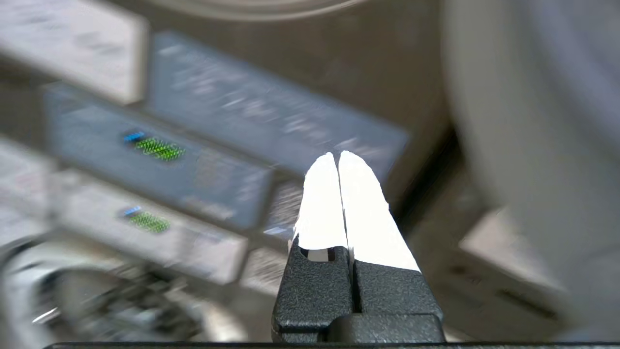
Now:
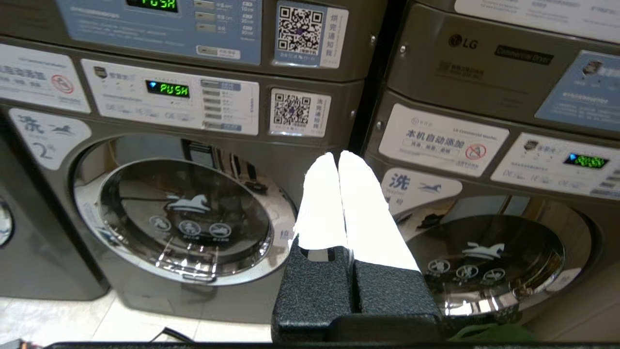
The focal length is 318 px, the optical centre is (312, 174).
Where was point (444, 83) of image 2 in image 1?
[439, 302]
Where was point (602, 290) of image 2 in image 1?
out of view
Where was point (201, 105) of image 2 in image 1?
[171, 244]
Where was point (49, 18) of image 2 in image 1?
[37, 130]
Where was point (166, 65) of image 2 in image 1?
[150, 202]
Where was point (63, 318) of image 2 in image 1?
out of view
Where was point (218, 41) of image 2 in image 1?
[210, 198]
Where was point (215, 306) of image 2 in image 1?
out of view
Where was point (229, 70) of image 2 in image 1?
[215, 224]
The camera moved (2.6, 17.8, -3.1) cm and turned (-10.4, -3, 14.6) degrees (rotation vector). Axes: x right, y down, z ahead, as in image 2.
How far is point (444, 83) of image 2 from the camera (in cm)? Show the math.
Match in image 1: (439, 302)
Lens distortion: small
Corrected for the turn = (439, 302) rotated by (10.4, 3, -14.6) degrees = (473, 205)
Parallax in y = 205 - 83 = 122 px
Pixels from centre = 205 - 174 = 31 px
Depth = (focal length * move down - pixels from centre * move ahead) / parallax = (318 * 17.8 - 31 * (-3.1)) / 122 = (5660.4 - (-96.1)) / 122 = 5756.5 / 122 = 47.2 cm
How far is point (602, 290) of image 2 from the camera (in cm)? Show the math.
Match in image 1: out of view, so can't triangulate
Depth by eye: about 84.1 cm
